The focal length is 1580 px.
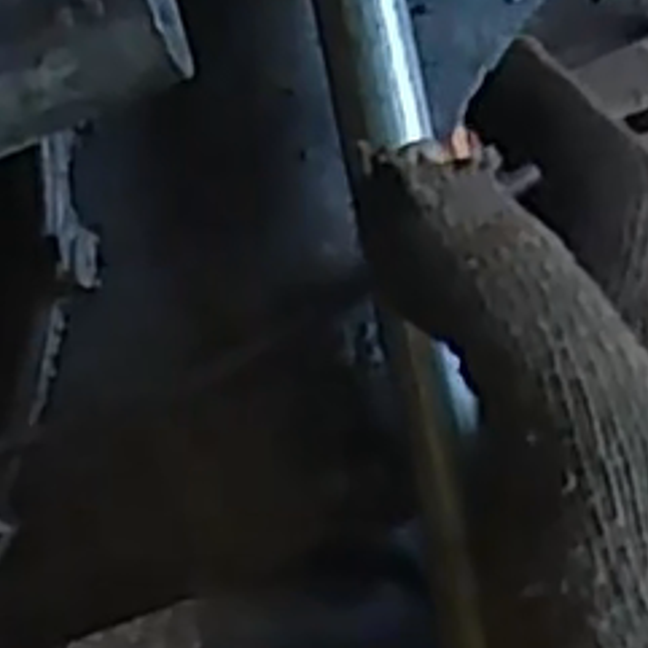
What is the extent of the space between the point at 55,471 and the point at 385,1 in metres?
0.117

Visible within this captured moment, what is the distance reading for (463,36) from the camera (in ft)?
1.050

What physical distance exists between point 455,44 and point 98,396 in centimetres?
10.2

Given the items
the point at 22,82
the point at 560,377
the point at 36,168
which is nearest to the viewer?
the point at 560,377

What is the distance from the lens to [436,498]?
29.8cm

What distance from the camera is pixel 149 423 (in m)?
0.327

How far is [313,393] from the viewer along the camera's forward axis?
325 millimetres

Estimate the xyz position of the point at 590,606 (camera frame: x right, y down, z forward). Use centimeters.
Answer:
(4.2, 4.5, 25.4)

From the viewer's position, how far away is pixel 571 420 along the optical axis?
9.91 inches

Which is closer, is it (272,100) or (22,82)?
(22,82)

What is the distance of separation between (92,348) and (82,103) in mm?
61

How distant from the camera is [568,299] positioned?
10.18 inches

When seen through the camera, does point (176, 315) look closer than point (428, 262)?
No

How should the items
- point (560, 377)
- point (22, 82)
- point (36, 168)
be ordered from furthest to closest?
point (36, 168) > point (22, 82) > point (560, 377)

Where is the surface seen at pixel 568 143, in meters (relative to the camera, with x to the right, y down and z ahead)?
(0.049, -0.036, 0.324)

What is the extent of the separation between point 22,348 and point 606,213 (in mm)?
118

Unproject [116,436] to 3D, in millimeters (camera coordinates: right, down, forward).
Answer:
(-43, 24, 327)

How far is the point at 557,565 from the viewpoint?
0.836 feet

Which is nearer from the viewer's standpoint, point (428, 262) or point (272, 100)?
point (428, 262)

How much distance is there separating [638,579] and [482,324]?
0.047m

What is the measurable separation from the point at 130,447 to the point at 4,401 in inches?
1.12

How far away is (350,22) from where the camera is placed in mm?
300

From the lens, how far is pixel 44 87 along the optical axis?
0.283 m
